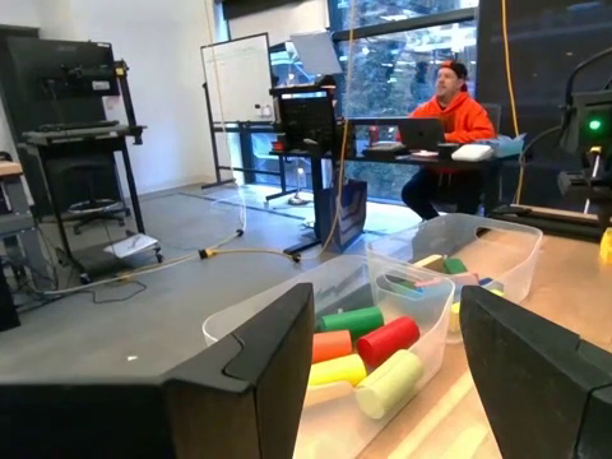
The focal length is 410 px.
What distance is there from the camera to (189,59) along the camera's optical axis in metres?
4.706

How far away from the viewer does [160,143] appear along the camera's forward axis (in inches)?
185.09

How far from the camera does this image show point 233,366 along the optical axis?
6.5 cm

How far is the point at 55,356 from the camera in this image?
6.668ft

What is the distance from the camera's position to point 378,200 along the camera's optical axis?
360.5 centimetres

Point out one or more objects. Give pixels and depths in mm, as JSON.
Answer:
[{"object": "person", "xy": [446, 115], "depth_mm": 2334}]

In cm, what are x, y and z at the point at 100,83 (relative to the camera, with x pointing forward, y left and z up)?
(259.7, 123.8, 88.2)

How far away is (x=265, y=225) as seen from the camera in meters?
3.816

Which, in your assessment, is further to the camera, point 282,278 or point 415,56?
point 415,56

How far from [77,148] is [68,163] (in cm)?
10.9

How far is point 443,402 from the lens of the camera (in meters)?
0.334

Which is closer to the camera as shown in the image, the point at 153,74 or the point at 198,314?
the point at 198,314

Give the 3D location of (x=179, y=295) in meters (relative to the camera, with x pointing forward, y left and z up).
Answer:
(2.555, 0.760, -0.397)

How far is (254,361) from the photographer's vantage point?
2.60 inches

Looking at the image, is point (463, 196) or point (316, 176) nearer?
point (463, 196)

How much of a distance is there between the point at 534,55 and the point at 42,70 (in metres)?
2.997

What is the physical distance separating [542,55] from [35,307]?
139.61 inches

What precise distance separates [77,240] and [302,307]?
377.7 cm
